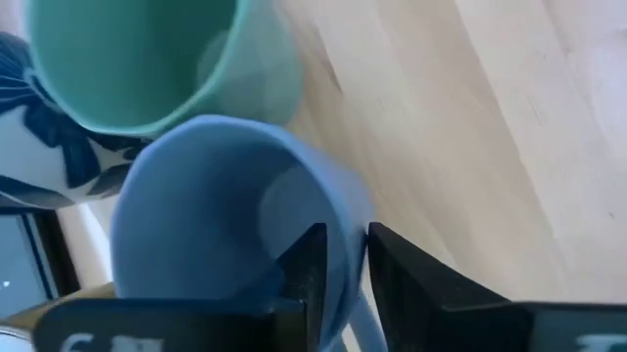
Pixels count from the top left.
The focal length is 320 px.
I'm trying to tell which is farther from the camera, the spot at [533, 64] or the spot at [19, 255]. The spot at [19, 255]
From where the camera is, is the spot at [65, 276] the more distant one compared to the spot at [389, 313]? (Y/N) Y
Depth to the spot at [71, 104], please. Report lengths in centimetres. 11.4 centimetres
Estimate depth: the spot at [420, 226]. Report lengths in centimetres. 22.2 centimetres
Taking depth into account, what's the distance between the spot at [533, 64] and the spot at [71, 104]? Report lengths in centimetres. 25.3 centimetres
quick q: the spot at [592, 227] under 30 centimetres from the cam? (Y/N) Y
